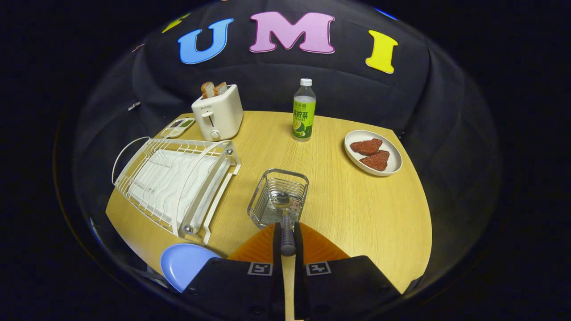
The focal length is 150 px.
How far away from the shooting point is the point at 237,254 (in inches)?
3.10

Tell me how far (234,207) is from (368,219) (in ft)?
0.936

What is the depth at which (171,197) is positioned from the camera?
10.72 inches

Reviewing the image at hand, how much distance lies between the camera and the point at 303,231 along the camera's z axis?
0.122 m

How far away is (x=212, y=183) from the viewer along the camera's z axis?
0.293 meters

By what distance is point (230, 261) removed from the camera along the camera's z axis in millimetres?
64

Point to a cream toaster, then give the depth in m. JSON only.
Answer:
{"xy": [217, 114], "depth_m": 0.357}

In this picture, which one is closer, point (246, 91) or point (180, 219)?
point (180, 219)

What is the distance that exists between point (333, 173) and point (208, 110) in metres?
0.392

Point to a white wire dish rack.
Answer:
(176,182)

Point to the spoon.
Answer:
(285, 218)

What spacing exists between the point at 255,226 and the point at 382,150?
43.0 centimetres

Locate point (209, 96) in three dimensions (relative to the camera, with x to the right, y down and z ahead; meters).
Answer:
(-0.257, -0.260, 0.371)

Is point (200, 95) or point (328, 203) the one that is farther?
point (200, 95)

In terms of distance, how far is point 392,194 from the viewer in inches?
11.81

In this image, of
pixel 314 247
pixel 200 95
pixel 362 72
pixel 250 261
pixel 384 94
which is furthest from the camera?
pixel 200 95

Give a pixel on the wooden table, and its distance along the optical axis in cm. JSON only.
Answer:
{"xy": [357, 209], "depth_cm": 27.6}

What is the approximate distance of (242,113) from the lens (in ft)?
1.723

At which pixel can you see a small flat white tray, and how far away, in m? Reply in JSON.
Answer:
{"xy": [177, 127], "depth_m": 0.491}

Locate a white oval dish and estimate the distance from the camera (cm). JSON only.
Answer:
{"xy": [393, 160], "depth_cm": 37.1}

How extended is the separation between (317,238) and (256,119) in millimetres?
537

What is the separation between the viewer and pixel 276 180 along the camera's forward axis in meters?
0.254

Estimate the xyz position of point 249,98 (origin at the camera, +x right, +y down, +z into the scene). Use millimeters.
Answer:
(-189, -365, 601)
